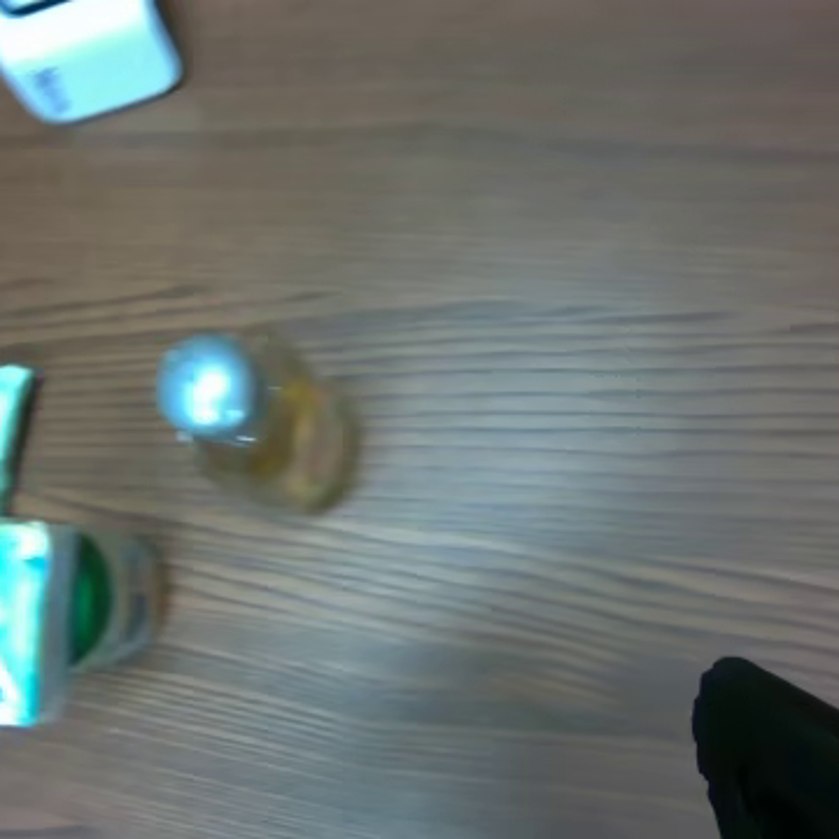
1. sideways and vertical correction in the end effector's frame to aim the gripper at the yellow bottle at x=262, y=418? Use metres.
left 0.025, then down 0.032
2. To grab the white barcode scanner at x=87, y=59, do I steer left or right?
left
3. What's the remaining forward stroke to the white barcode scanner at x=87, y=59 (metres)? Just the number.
0.375
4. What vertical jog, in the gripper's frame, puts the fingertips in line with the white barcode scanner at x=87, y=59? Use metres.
up 0.078
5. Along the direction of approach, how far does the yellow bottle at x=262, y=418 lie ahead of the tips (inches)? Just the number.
6.0
